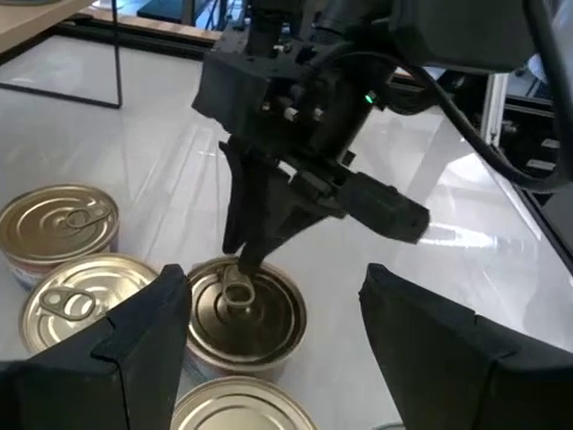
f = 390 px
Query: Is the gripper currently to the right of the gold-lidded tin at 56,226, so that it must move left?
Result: Yes
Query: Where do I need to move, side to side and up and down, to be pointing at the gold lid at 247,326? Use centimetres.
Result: Left: 0.5 centimeters; down: 9.0 centimeters
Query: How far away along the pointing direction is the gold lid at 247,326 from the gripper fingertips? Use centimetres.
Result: ~10.8 centimeters
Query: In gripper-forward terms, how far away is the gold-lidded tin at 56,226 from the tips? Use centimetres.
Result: ~16.6 centimeters
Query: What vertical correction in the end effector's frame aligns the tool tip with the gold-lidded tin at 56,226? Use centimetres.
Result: Down: 4.6 centimeters
